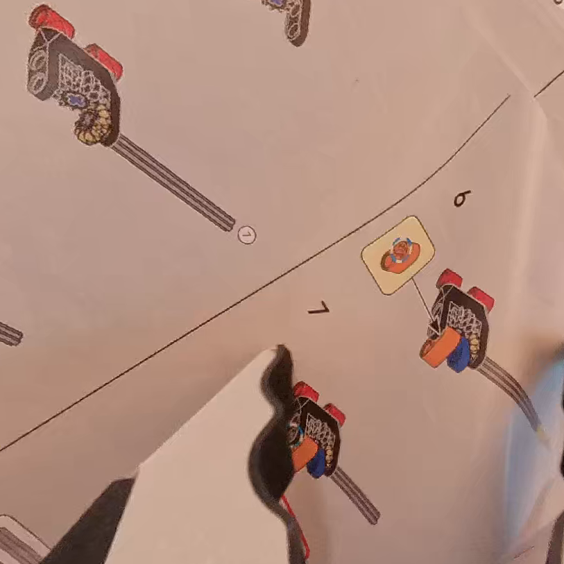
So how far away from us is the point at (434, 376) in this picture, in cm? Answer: 14.2 cm
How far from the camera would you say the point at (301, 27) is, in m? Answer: 0.156 m
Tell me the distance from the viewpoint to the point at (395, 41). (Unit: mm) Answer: 159 mm
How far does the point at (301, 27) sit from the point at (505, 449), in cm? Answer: 11.8 cm
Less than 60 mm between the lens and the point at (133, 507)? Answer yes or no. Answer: No
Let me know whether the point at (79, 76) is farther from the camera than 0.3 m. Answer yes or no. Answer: No
